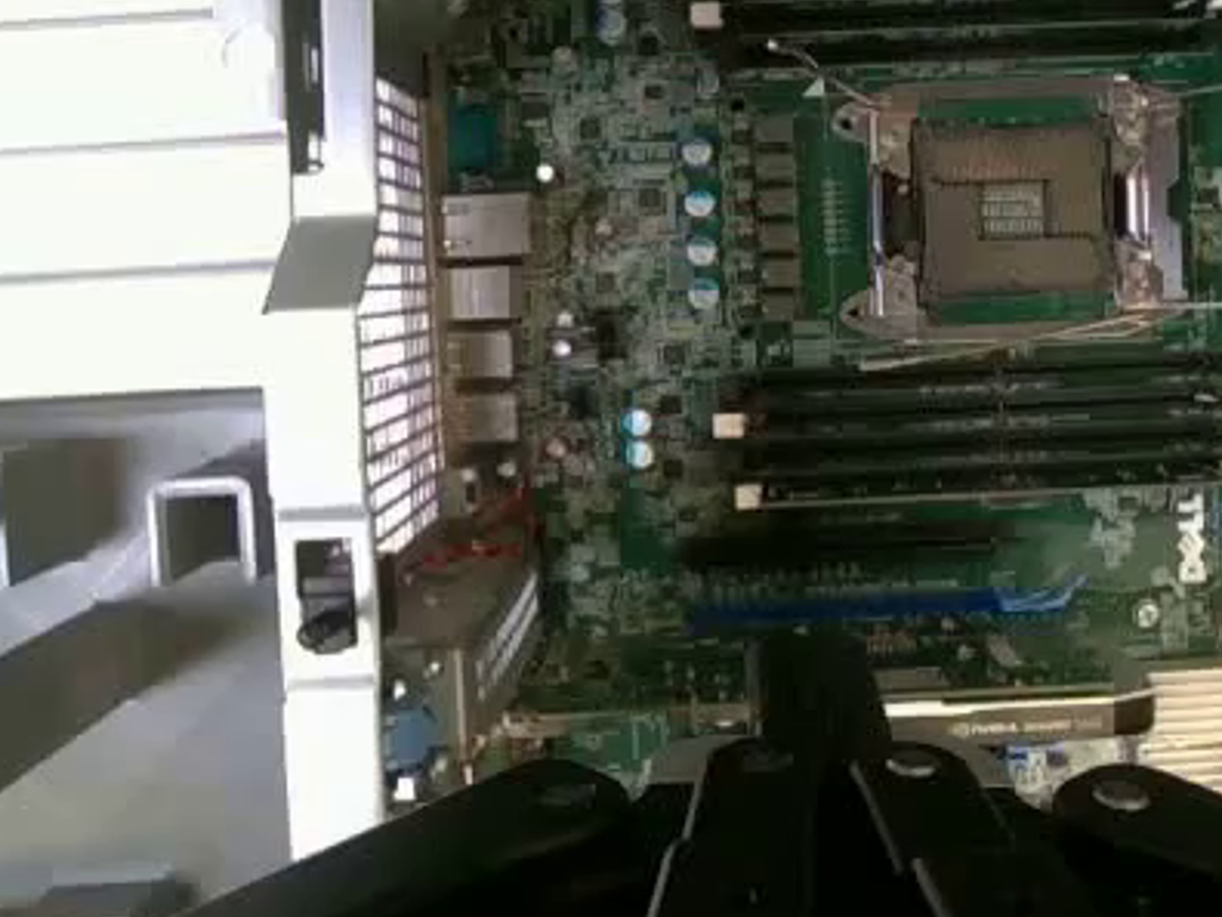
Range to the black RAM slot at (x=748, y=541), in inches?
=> 14.0
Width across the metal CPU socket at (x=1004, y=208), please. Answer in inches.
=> 2.2
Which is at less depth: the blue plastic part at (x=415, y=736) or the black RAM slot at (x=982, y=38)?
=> blue plastic part
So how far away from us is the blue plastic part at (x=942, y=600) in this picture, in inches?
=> 14.0
